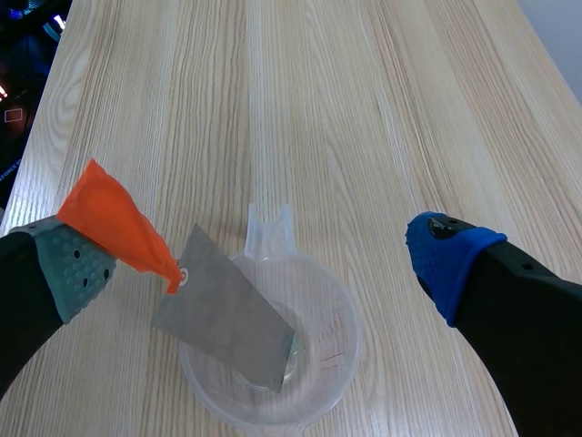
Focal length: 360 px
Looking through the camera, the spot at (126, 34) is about 39.8 centimeters away.
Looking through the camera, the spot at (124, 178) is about 31.4 centimeters away.
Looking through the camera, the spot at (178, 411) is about 23.6 centimeters away.
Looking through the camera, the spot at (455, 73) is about 42.5 centimeters away.
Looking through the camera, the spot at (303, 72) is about 39.9 centimeters away.
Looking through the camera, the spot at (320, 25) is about 44.1 centimeters away.
